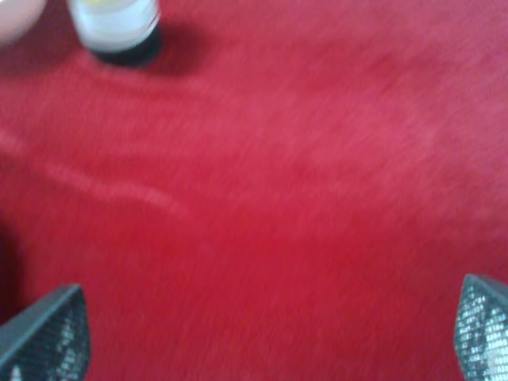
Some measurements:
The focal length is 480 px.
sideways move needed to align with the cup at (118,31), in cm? 13.2 left
